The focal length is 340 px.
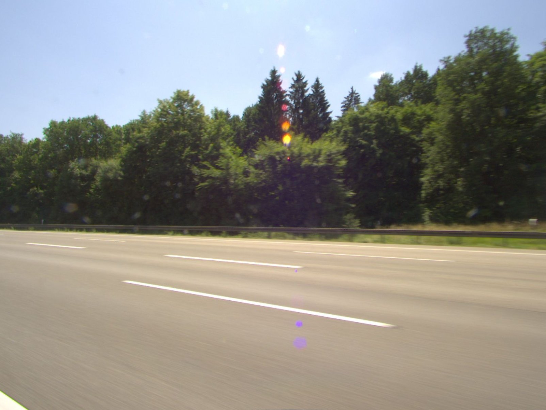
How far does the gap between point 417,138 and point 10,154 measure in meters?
69.0

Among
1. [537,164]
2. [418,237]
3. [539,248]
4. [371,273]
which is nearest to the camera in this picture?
[371,273]

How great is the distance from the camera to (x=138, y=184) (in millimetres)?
38313

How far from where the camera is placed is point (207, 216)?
3334 centimetres

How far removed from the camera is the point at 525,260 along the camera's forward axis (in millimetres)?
10787

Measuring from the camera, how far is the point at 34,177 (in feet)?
166

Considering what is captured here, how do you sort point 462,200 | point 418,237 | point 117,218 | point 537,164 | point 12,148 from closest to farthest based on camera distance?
point 418,237
point 537,164
point 462,200
point 117,218
point 12,148

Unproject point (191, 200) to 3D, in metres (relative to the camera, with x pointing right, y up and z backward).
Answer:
(-8.13, 0.48, -34.02)

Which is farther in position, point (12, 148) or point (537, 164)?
point (12, 148)

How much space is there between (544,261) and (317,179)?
1860 centimetres

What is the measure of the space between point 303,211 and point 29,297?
22.7 m

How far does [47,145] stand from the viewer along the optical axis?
5040cm

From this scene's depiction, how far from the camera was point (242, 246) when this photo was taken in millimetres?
16609

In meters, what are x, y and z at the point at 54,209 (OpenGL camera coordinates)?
(-32.97, -0.74, -52.28)

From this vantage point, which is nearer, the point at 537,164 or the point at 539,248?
the point at 539,248

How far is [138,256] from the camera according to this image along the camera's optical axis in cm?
1306

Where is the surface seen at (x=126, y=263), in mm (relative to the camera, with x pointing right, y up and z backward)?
(-4651, -1799, -10887)

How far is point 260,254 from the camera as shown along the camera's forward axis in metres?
13.3

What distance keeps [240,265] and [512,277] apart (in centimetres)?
728

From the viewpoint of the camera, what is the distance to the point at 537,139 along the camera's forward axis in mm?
25592

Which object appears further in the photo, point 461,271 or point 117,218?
point 117,218

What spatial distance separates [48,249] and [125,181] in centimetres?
2377

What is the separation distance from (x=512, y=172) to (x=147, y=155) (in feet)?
120
